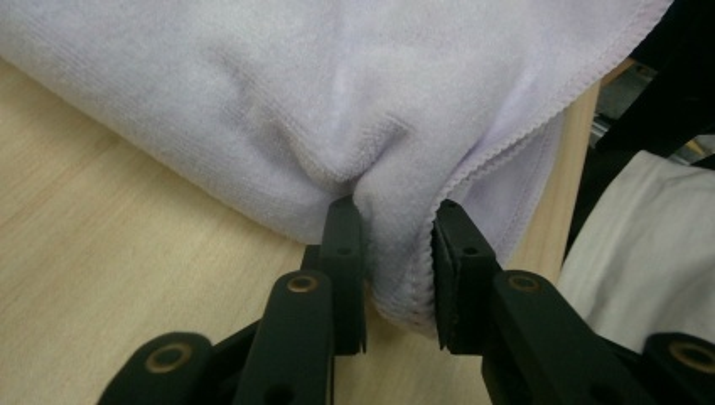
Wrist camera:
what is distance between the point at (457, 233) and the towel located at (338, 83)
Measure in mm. ~63 mm
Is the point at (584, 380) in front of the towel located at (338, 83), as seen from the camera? yes
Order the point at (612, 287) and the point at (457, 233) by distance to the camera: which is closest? the point at (457, 233)
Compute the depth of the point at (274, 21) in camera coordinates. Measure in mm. Roughly 124 mm from the viewpoint.
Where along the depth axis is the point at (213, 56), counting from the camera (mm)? 111 mm, roughly.
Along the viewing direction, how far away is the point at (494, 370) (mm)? 72 mm from the camera.
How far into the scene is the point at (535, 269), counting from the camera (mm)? 154 mm or so.
